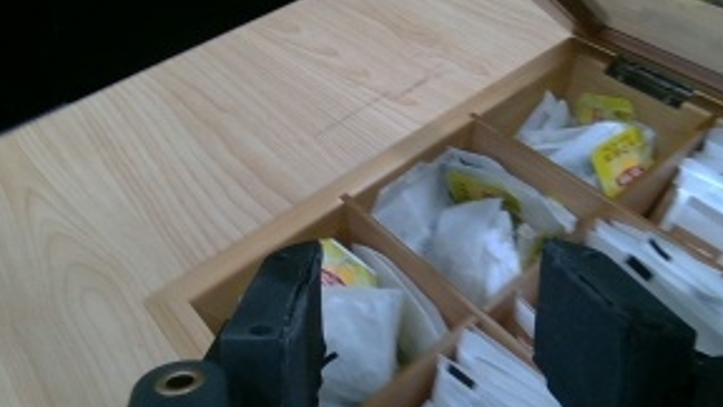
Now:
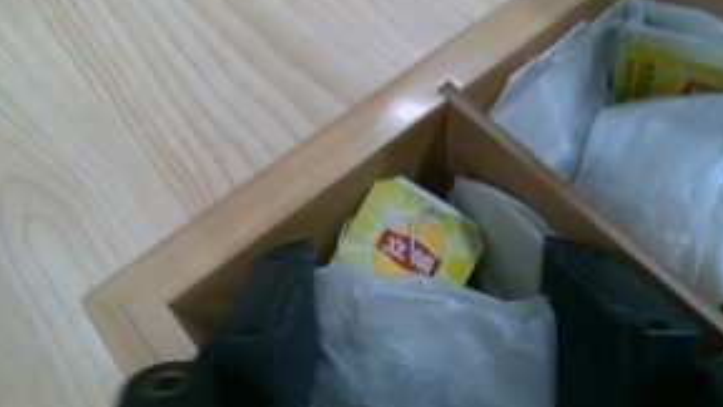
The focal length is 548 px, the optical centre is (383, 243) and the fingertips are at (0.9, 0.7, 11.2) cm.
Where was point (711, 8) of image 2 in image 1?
[493, 155]
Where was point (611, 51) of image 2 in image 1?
[444, 177]
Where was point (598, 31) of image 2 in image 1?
[436, 167]
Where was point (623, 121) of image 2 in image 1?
[450, 215]
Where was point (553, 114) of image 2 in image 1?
[415, 212]
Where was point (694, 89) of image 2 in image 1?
[486, 197]
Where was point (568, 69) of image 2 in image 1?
[421, 187]
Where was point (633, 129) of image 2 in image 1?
[452, 218]
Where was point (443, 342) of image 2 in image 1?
[334, 321]
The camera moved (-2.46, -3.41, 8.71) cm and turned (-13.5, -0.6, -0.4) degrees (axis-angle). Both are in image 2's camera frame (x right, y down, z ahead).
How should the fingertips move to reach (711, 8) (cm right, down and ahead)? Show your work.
In image 1: (493, 155)
Lens distortion: small
With the camera's turn undone = (493, 155) rotated by (13.5, 0.6, 0.4) degrees = (508, 15)
Parallax in x = 508 - 711 = -203 px
Pixels from centre = 508 - 383 = 125 px
Depth = (focal length × move right - pixels from centre × move ahead) / parallax = (548 × (-2.46) - 125 × 8.71) / (-203) = (-1348.08 - 1088.75) / (-203) = -2436.83 / (-203) = 12.0 cm
Right of the camera = (x - centre x) × depth / focal length = (711 - 383) × 12.0 / 548 = 7.2 cm
Down from the camera = (y - centre y) × depth / focal length = (8 - 243) × 12.0 / 548 = -5.1 cm
From the fingertips = (right, down, depth) - fingertips = (7.2, -5.1, 12.0) - (0.9, 0.7, 11.2) = (6.3, -5.8, 0.8) cm
Between the fingers? no
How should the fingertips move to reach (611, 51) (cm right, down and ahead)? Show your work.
In image 1: (444, 177)
Lens distortion: small
With the camera's turn undone = (444, 177) rotated by (13.5, 0.6, 0.4) degrees = (455, 40)
Parallax in x = 455 - 611 = -156 px
Pixels from centre = 455 - 383 = 72 px
Depth = (focal length × move right - pixels from centre × move ahead) / parallax = (548 × (-2.46) - 72 × 8.71) / (-156) = (-1348.08 - 627.12) / (-156) = -1975.2 / (-156) = 12.7 cm
Right of the camera = (x - centre x) × depth / focal length = (611 - 383) × 12.7 / 548 = 5.3 cm
Down from the camera = (y - centre y) × depth / focal length = (51 - 243) × 12.7 / 548 = -4.4 cm
From the fingertips = (right, down, depth) - fingertips = (5.3, -4.4, 12.7) - (0.9, 0.7, 11.2) = (4.4, -5.1, 1.5) cm
Between the fingers? no
